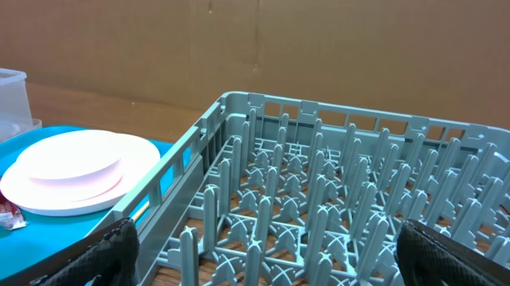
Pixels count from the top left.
1. How far laterally do the gripper fingers have to travel to be aligned with the grey dish rack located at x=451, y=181? Tell me briefly.
8.4 in right, more or less.
2. Forward distance along the gripper's axis, fingertips to the grey dish rack? Answer in a sentence.
It's 7.6 in.
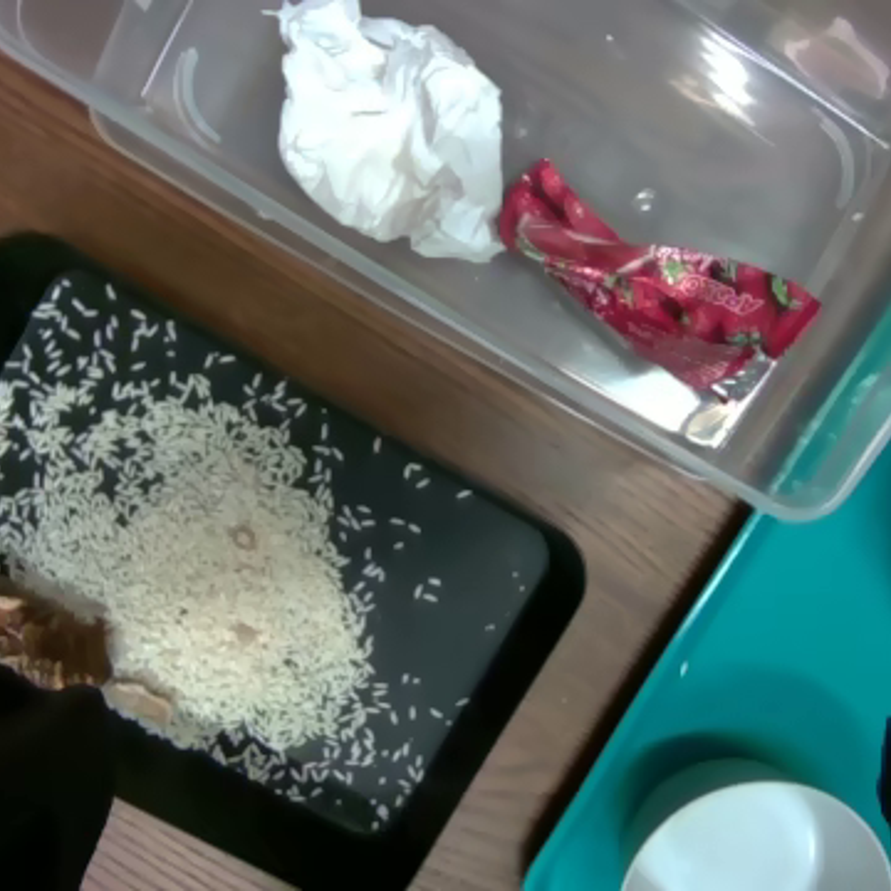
3. How far laterally do the gripper fingers have to travel to be aligned with the red shiny wrapper? Tell me briefly.
3.0 in right, more or less.
4. Forward distance along the gripper's axis, fingertips to the red shiny wrapper? Answer in a sentence.
It's 9.0 in.
